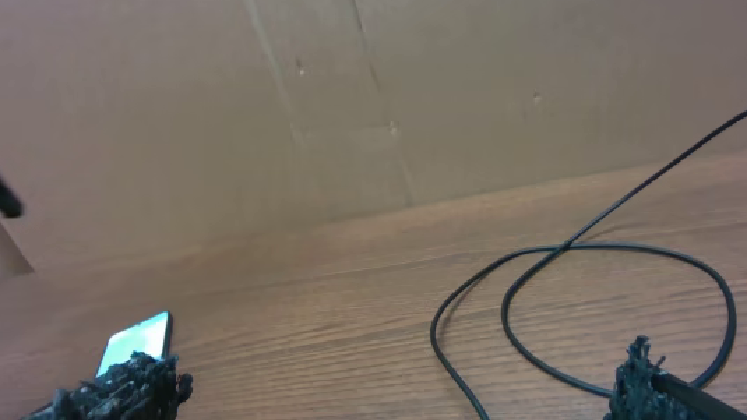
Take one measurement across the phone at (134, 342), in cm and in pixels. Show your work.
Actual span ≈ 8.4 cm
Endpoints: (104, 351), (171, 332)
Span in the image = sqrt((171 - 104)^2 + (351 - 332)^2) = 70 px
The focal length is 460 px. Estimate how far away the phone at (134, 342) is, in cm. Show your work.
Depth = focal length * actual span / span in the image = 460 * 8.4 / 70 = 55.2 cm
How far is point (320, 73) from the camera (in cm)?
61.1
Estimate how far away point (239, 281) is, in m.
0.606
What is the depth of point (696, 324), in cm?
32.4
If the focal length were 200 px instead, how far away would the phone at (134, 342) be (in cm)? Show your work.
Depth = focal length * actual span / span in the image = 200 * 8.4 / 70 = 24.0 cm
